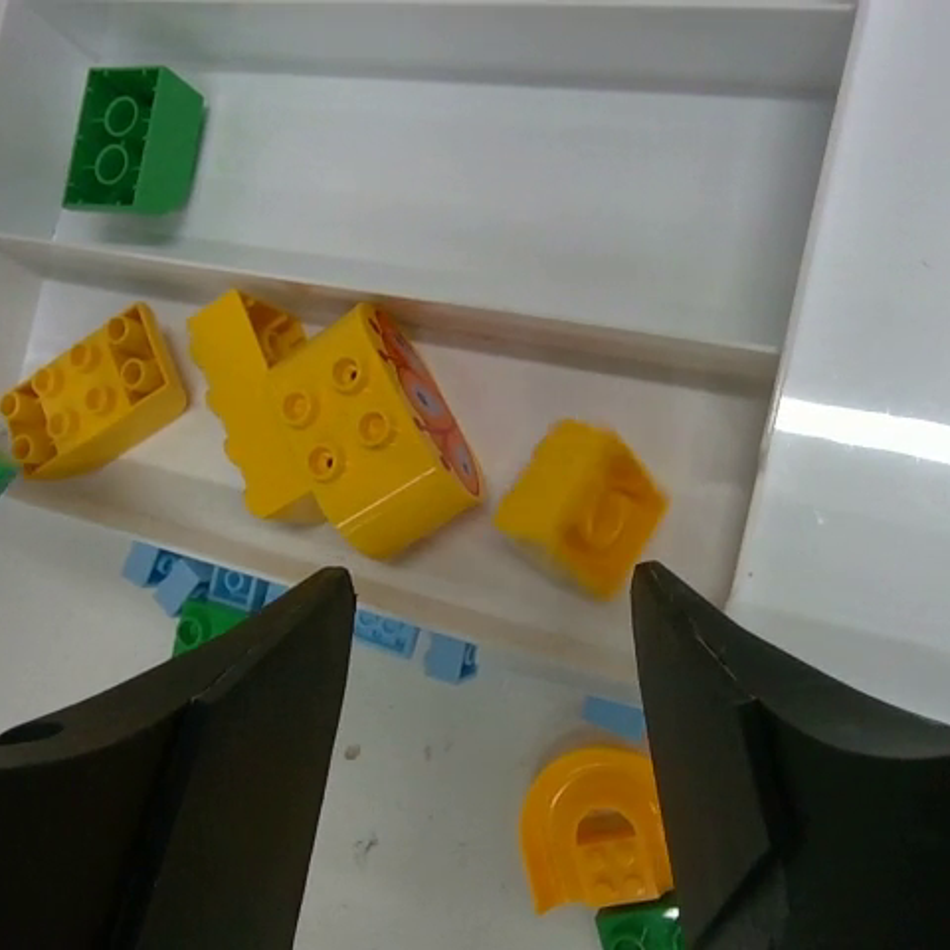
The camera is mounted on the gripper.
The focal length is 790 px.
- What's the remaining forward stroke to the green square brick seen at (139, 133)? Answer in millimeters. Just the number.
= 165
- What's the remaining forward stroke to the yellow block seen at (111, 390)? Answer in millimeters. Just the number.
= 95
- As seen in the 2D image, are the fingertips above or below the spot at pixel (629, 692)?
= Above.
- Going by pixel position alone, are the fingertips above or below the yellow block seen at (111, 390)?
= Below.
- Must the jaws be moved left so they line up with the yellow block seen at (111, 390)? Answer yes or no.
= Yes.
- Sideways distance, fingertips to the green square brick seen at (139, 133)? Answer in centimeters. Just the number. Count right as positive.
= -11.6
